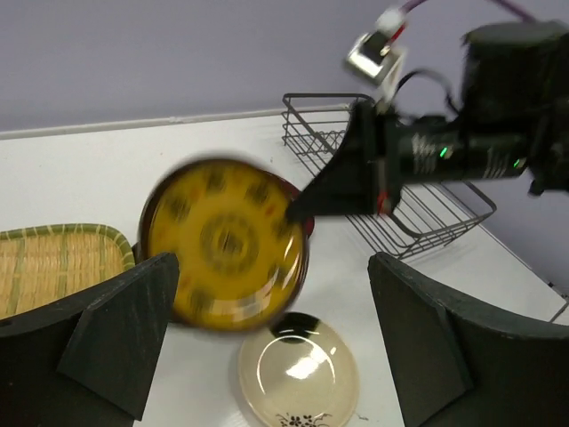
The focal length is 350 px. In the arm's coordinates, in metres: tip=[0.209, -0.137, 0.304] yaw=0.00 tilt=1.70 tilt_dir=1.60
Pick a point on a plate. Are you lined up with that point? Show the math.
Plate: at (299, 380)
Where the gripper would land if lowered vertically: below the picture
Offset right in the picture: about 0.104 m
Offset up in the picture: about 0.073 m
Picture right, in the arm's axes = (cos(yaw), sin(yaw)) = (cos(0.00), sin(0.00)) = (1.000, 0.000)
Picture up, in the arm's axes = (-sin(yaw), cos(yaw)) = (0.000, 1.000)
Move = offset right * picture right + offset up * picture up = 0.104 * (1.000, 0.000) + 0.073 * (0.000, 1.000) = (0.104, 0.073) m
Target = tip + move = (0.209, -0.137) + (0.104, 0.073) = (0.313, -0.064) m
Distance to move = sqrt(0.104^2 + 0.073^2) = 0.127 m
Lined up (within 0.02 m)? 0.127 >= 0.02, so no
